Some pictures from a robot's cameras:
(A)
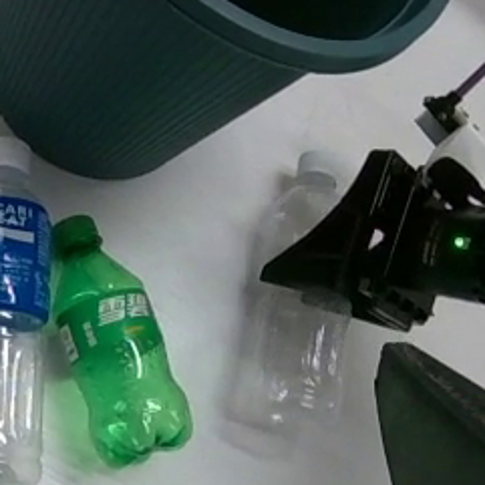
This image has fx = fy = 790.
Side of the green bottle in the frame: left.
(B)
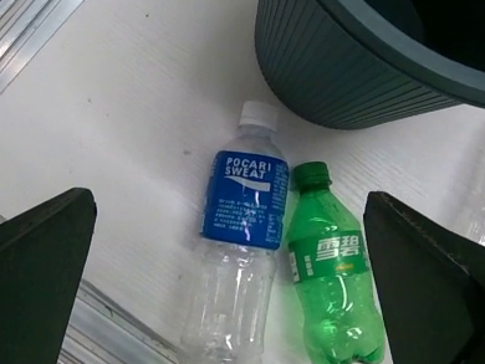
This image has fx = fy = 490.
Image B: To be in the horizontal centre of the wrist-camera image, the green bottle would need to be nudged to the left.
